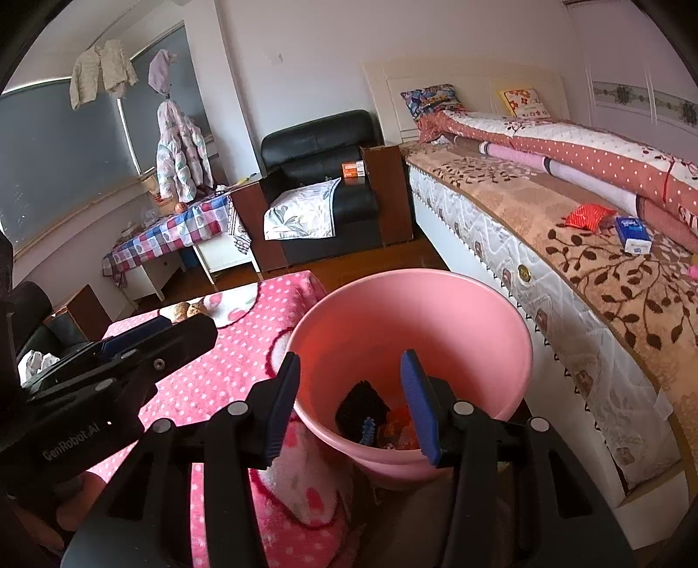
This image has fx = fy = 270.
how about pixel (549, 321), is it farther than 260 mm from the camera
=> Yes.
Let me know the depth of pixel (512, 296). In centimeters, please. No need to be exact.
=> About 54 cm.
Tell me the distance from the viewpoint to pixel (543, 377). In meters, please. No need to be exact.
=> About 0.42 m.
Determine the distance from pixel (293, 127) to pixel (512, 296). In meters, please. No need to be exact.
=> About 1.78 m.
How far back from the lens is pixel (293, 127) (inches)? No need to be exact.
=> About 64 in.
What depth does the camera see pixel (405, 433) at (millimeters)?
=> About 302 mm.
